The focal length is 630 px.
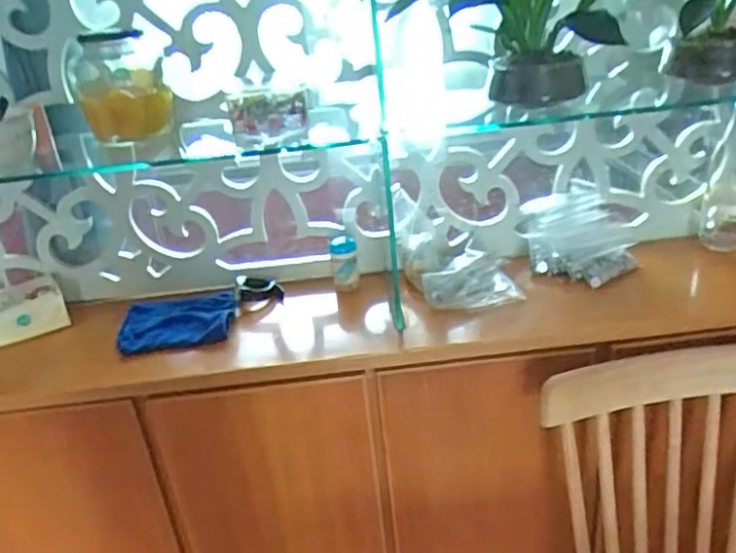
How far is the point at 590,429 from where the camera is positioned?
0.866 metres

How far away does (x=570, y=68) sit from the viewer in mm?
804

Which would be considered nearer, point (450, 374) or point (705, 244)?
point (450, 374)

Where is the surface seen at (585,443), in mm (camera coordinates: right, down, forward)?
(304, 233, 881)

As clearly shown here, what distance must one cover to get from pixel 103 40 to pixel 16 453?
65.7 cm

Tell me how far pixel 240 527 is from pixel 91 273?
509 mm

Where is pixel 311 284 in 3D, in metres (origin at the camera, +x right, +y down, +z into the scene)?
(-0.101, 0.015, 1.115)

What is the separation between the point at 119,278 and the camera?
1.126 meters

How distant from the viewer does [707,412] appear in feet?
2.840

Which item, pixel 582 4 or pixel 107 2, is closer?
pixel 582 4

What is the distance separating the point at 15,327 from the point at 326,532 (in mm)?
600

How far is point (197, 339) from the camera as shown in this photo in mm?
977

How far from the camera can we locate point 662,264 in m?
1.031

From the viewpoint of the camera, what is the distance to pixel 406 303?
1080mm

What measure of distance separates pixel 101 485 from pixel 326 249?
511mm

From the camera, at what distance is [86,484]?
0.962 meters

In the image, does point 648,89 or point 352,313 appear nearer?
point 648,89

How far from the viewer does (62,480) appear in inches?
37.66

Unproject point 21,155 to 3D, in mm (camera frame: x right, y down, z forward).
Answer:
(-467, -164, 852)

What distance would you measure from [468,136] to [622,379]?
1.498 ft

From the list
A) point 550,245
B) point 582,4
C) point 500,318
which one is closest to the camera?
point 582,4

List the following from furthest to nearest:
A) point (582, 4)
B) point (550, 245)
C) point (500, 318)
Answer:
point (550, 245), point (500, 318), point (582, 4)

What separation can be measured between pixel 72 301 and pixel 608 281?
2.988ft
